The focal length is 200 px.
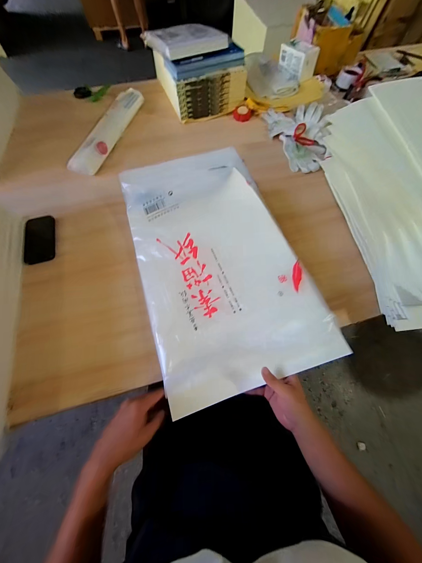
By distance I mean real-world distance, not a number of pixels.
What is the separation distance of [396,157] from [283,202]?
0.271 m

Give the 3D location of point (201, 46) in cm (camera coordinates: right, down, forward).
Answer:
(-3.3, -76.3, 64.9)

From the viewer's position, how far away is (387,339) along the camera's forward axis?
4.062 ft

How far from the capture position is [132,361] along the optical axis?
0.465 m

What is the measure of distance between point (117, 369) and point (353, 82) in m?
1.275

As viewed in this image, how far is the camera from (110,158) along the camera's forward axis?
679 millimetres

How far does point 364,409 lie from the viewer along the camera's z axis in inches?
44.29

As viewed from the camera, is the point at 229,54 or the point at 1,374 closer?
the point at 1,374

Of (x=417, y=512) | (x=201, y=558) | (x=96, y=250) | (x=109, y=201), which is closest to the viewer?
(x=201, y=558)

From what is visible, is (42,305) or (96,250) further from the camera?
(96,250)

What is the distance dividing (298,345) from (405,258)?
11.38 inches

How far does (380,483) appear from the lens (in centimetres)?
101.4

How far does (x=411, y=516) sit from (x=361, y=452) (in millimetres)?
296

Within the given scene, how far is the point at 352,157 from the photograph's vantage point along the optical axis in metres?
0.516

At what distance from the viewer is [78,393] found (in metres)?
0.430

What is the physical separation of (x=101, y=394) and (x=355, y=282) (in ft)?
2.200

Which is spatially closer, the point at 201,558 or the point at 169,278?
the point at 201,558

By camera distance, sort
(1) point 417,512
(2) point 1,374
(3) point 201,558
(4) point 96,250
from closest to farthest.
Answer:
(3) point 201,558, (2) point 1,374, (4) point 96,250, (1) point 417,512

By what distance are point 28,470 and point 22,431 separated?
18.4cm

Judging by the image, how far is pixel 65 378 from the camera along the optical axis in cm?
43.8

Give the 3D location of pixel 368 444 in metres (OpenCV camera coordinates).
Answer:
(0.833, 0.866, 1.083)

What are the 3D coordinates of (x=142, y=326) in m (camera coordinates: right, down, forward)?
(-0.166, 0.109, 0.493)

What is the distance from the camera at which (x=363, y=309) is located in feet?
1.690
